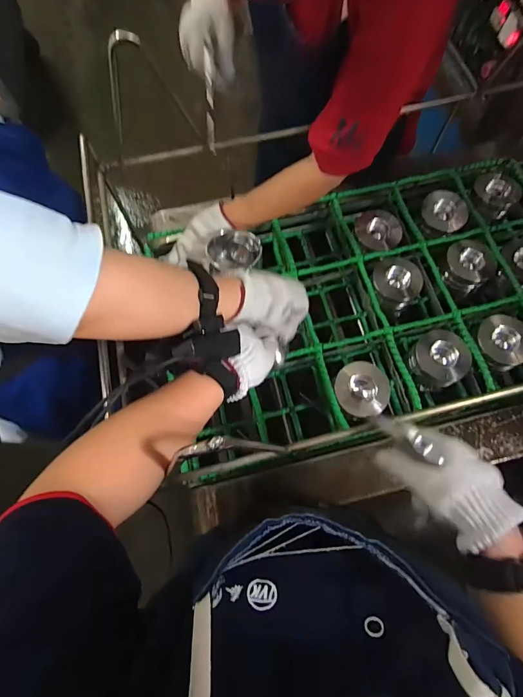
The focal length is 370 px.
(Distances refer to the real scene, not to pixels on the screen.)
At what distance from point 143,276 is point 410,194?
27.64 inches

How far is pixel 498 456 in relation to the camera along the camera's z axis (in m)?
0.64

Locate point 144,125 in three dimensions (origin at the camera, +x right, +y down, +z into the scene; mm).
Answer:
(-517, -984, 1619)

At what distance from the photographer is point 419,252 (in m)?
0.74

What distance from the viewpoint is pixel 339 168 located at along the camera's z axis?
0.59 m

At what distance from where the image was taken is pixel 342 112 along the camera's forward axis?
21.50 inches

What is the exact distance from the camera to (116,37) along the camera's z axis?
428mm

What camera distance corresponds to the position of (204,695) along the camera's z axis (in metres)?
0.17

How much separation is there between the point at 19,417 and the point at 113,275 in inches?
15.94

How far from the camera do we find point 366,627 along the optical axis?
224 millimetres

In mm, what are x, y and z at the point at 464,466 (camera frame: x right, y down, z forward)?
(199, 116, 358)

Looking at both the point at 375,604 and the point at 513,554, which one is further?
the point at 513,554

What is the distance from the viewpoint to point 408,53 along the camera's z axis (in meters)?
0.49

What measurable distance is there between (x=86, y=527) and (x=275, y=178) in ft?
1.84

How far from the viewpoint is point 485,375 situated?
627 millimetres

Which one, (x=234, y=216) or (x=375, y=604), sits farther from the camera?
(x=234, y=216)

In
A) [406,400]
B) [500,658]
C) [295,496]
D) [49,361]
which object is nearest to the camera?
[500,658]

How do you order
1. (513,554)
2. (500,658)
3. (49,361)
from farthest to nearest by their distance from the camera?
(49,361) > (513,554) > (500,658)

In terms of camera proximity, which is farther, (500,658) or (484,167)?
(484,167)

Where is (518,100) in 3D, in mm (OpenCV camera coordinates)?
(655, -632, 935)

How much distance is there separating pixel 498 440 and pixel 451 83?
1.07 m

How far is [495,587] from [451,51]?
133.7 centimetres

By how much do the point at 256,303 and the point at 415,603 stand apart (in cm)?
32.3
